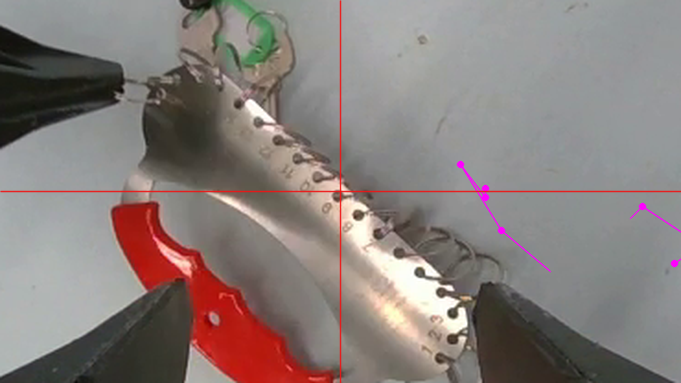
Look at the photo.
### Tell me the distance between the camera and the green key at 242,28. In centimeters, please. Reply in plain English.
Approximately 31.9 centimeters.

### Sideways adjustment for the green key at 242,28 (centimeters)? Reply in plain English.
From here, 4.1 centimeters to the left.

